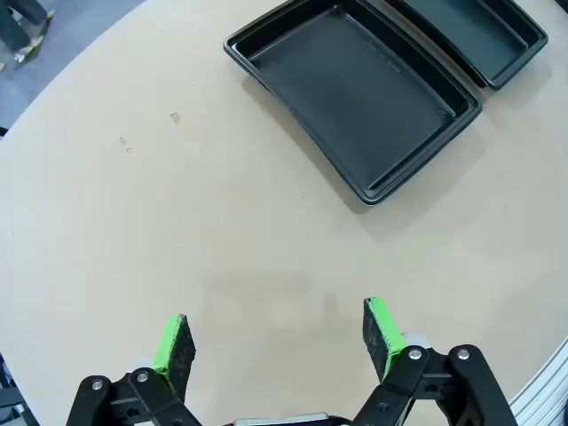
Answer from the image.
The image puts point (x=483, y=374) at a depth of 79 millimetres.
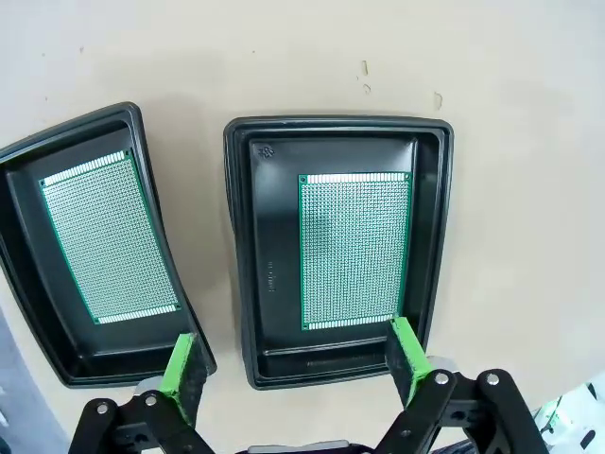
The image puts point (x=277, y=127) at a depth of 181 millimetres.
